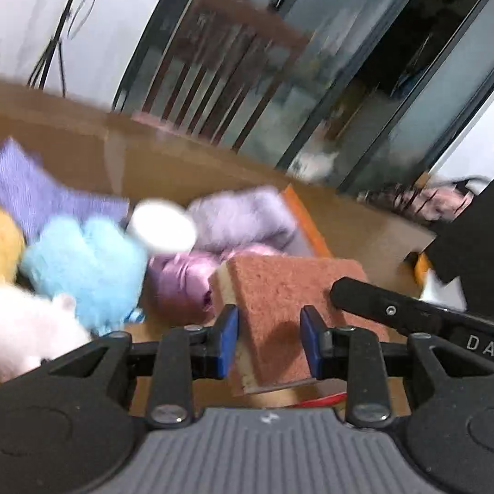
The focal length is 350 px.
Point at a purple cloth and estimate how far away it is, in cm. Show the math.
Location: (230, 221)
Edge pixels: (198, 228), (292, 214)
Span in the image = √((292 - 198)² + (228 - 214)²) = 95 px
Actual span ≈ 9.3 cm
Distance from the camera = focal length · actual span / span in the image = 350 · 9.3 / 95 = 34.3 cm
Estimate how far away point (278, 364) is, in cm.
14.2
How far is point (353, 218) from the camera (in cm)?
62.0
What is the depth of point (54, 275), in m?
0.183
